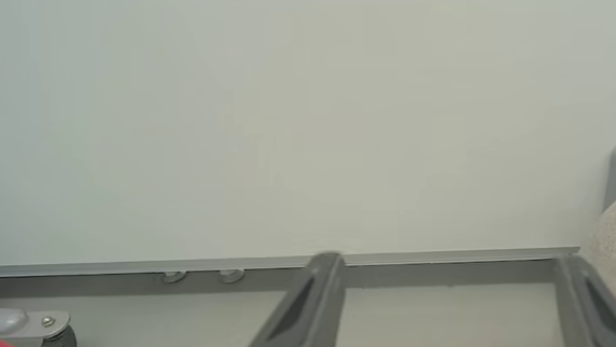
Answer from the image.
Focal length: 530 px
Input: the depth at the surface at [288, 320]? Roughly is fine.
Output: Roughly 9 cm from the viewpoint.
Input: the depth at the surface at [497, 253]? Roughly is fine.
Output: Roughly 69 cm from the viewpoint.
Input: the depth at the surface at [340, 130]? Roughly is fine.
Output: Roughly 65 cm from the viewpoint.
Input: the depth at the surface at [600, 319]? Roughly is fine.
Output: Roughly 8 cm from the viewpoint.
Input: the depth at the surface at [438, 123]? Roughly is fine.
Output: Roughly 62 cm from the viewpoint.
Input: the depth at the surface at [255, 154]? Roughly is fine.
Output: Roughly 69 cm from the viewpoint.
